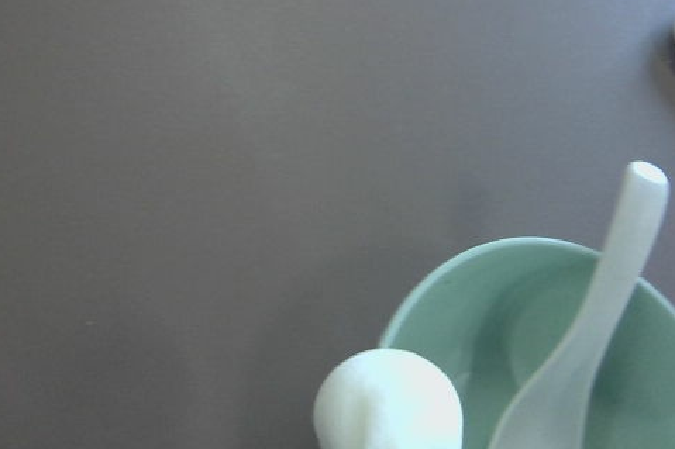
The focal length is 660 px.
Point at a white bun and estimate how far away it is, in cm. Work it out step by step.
Location: (392, 410)
Endpoints: (313, 409), (461, 409)
Span in pixels = 461 - 313 = 148 px
Physical span ≈ 4.1 cm
Depth = focal length * physical span / span in pixels = 660 * 4.1 / 148 = 18.3 cm
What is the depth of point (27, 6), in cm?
29.8
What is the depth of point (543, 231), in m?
0.307
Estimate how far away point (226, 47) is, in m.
0.312
